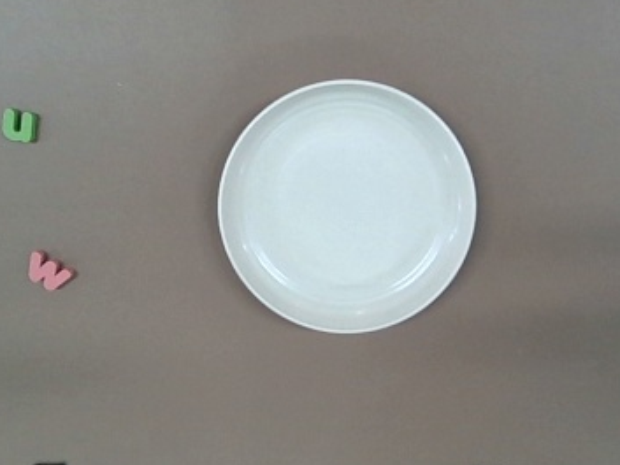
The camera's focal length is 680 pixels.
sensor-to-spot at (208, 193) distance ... 550 millimeters
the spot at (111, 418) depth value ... 596 millimeters
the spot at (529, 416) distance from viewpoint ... 578 millimeters
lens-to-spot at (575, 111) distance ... 525 millimeters
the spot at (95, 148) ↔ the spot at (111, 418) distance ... 236 millimeters
